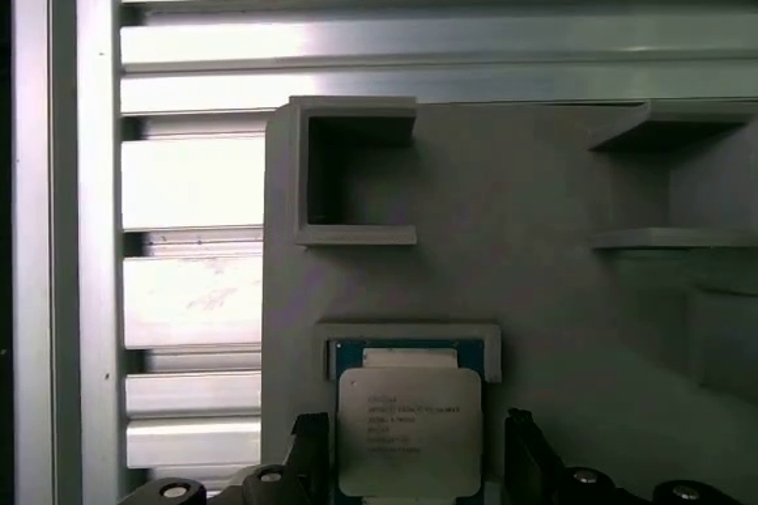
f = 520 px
The small square silver-topped cpu at pixel (408, 420) — depth? (Unit: cm) Answer in JSON.
Answer: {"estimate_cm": 15.4}
Does the width of the small square silver-topped cpu at pixel (408, 420) exceed 3 centimeters? Answer in JSON.
Answer: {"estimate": true}
